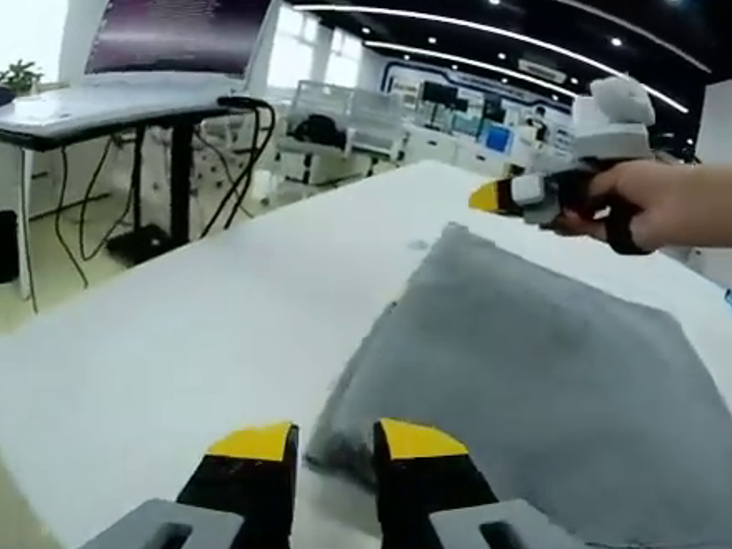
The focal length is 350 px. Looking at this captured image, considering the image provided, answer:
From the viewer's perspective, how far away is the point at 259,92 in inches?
149.96

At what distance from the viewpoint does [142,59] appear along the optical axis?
346 mm

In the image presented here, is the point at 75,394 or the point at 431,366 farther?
the point at 431,366

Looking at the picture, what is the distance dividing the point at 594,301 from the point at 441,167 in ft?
2.281

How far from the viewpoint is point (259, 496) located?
6.7cm

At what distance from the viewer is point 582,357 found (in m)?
0.250

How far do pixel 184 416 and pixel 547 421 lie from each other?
19.9 cm

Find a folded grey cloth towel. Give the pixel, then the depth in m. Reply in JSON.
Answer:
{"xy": [562, 391], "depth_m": 0.208}

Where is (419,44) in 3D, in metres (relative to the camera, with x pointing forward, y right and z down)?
(5.124, 0.958, -3.940)

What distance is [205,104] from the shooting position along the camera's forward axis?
0.290m

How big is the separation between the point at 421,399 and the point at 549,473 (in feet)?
0.276

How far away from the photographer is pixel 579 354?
253 mm

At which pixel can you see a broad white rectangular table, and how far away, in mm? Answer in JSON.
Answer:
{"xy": [179, 357], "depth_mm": 170}

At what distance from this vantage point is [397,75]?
5261 mm

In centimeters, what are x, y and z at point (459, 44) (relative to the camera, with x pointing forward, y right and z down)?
(487.7, 160.7, -382.4)

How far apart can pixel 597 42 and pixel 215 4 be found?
512.6 centimetres

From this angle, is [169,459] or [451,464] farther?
[169,459]

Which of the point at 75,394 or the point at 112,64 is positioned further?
the point at 112,64

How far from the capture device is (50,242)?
1447mm
